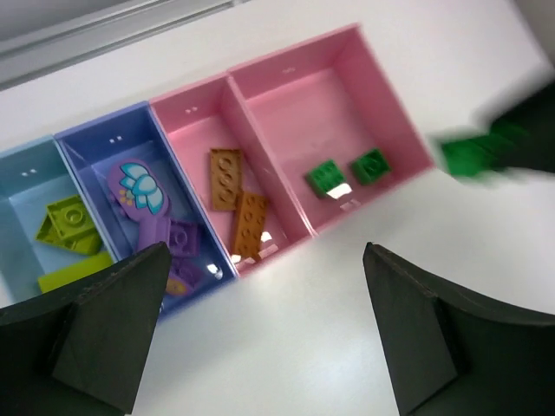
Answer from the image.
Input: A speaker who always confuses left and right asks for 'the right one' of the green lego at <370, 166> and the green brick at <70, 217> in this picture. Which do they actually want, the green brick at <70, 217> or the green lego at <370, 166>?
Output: the green brick
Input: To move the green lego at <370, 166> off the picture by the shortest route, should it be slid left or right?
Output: right
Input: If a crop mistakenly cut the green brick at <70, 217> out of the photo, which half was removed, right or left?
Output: left
